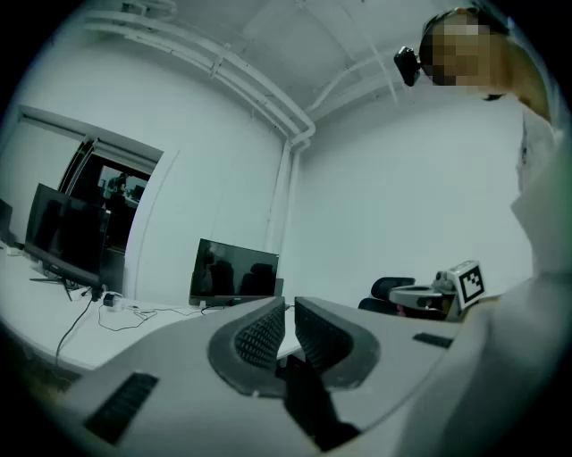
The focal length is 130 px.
Compared with point 353,145, is point 197,183 closer to the camera?
Yes

What depth does the camera see point 261,343 at?
About 0.06 m

distance camera point 275,243
About 1.38 m

In this picture, how far from the camera is point 289,162?
About 1.72 m

I'm trying to figure out if point 173,259 or point 285,126 is closer to the camera. Which?
Point 173,259

distance from point 275,243 to point 285,126?
About 1.55 m

Find the real distance, not the image one, between point 173,259 and point 197,183.
About 0.60 m

